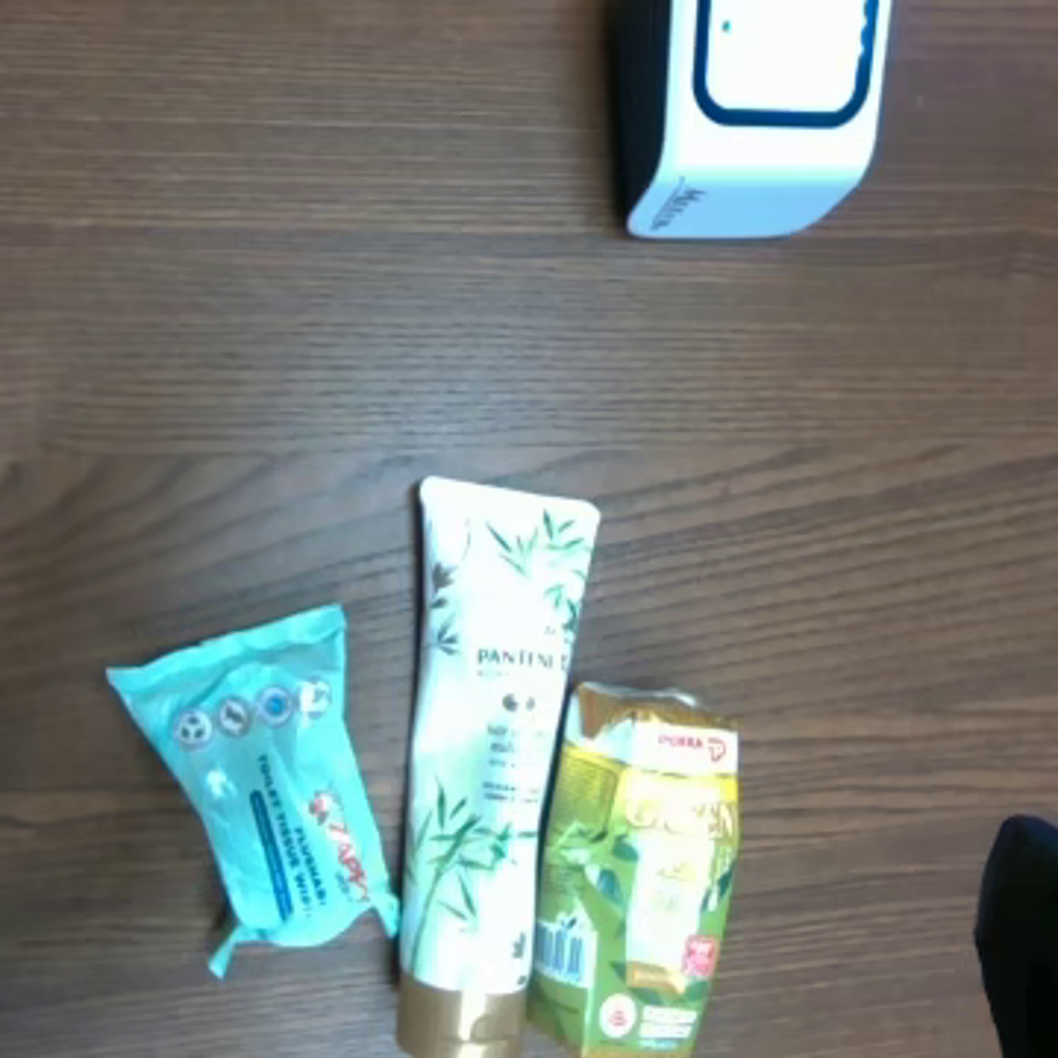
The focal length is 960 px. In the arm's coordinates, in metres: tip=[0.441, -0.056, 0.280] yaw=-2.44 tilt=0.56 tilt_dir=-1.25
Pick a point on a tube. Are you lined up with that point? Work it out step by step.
Tube: at (504, 539)
Where the gripper would land: (297, 663)
Gap right in the picture ≈ 0.078 m
Gap up in the picture ≈ 0.048 m
Picture right, in the arm's axes = (cos(yaw), sin(yaw)) = (cos(-2.44), sin(-2.44)) = (-0.764, -0.645)
Picture up, in the arm's axes = (-sin(yaw), cos(yaw)) = (0.645, -0.764)
Move = gap right × picture right + gap up × picture up = 0.078 × (-0.764, -0.645) + 0.048 × (0.645, -0.764) = (-0.029, -0.087) m
Goal = tip + move = (0.441, -0.056) + (-0.029, -0.087) = (0.412, -0.143) m
Distance to move = √((-0.029)² + (-0.087)²) = 0.092 m
Lined up (within 0.02 m)? 0.092 ≥ 0.02, so no
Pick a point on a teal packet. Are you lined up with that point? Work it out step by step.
Teal packet: at (236, 703)
Where the gripper would land: (297, 663)
Gap right in the picture ≈ -0.022 m
Gap up in the picture ≈ -0.013 m
Picture right, in the arm's axes = (cos(yaw), sin(yaw)) = (cos(-2.44), sin(-2.44)) = (-0.764, -0.645)
Picture up, in the arm's axes = (-sin(yaw), cos(yaw)) = (0.645, -0.764)
Move = gap right × picture right + gap up × picture up = -0.022 × (-0.764, -0.645) + (-0.013) × (0.645, -0.764) = (0.008, 0.024) m
Goal = tip + move = (0.441, -0.056) + (0.008, 0.024) = (0.449, -0.032) m
Distance to move = √(0.008² + 0.024²) = 0.025 m
Lined up (within 0.02 m)? 0.025 ≥ 0.02, so no
